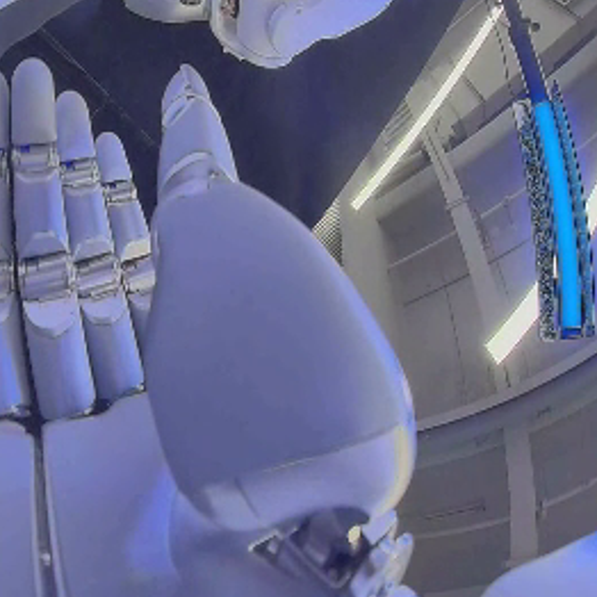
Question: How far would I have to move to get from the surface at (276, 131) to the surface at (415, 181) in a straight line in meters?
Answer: 2.03 metres.

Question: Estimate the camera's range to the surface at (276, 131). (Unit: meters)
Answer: 1.18 metres.

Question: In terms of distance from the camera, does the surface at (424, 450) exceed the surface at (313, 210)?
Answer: Yes.

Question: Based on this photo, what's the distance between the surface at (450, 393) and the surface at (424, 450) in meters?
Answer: 0.80 metres.

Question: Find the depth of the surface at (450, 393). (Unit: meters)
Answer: 2.51 metres.

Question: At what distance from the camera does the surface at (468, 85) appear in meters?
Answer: 2.70 metres.

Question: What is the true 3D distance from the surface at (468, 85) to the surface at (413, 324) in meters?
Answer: 1.97 metres.

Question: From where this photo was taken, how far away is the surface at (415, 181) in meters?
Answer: 2.79 metres.

